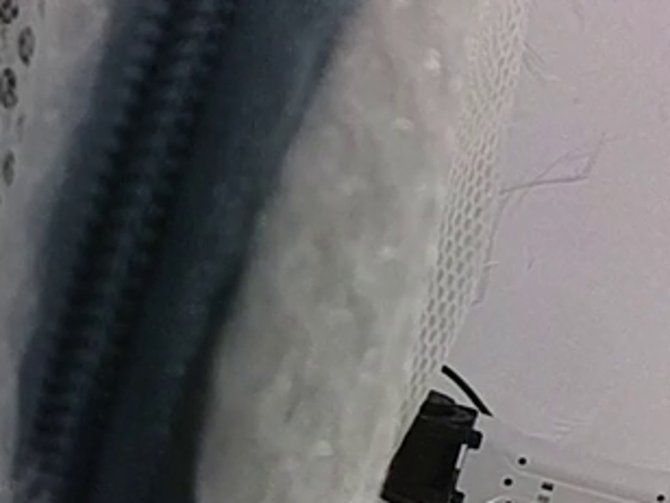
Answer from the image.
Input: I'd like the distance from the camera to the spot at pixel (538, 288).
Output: 701 mm.
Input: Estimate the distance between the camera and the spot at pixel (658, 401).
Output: 709 mm.
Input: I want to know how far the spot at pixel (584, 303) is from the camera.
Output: 695 mm.
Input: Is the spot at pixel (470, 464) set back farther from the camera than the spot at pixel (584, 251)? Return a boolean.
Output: False
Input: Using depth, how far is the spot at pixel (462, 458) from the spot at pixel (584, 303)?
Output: 250 mm.
